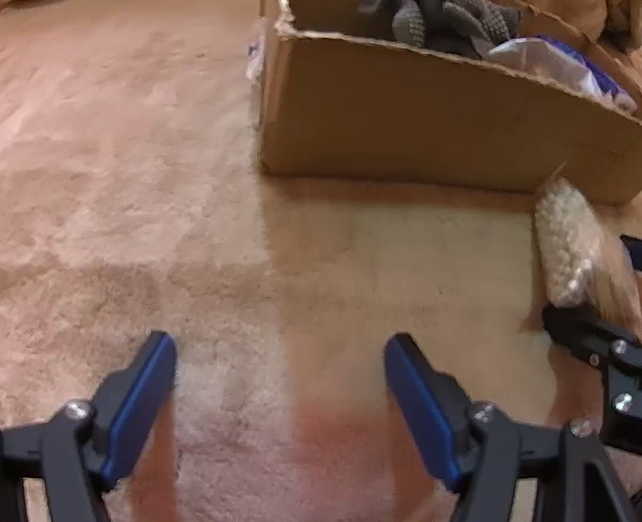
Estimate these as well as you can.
Which object lies further away from the lens, the box at 427,120 or the spot at 205,486? Answer: The box at 427,120.
Estimate the camera's range to the bag at 569,244. Answer in cm. Answer: Approx. 13.1 cm.
How much distance lies between the spot at 61,43 and the spot at 186,97, point to point? Answer in cm. Answer: Approx. 16.6 cm.
camera to the spot at 186,97 distance pls
Answer in cm. Answer: Approx. 16.7 cm.
